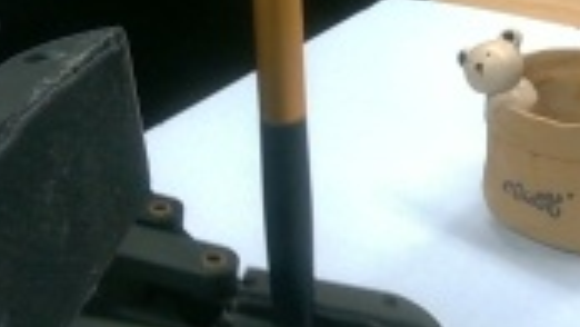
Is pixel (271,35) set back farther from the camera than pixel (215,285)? no
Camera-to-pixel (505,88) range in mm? 312 mm
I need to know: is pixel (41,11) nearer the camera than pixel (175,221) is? no
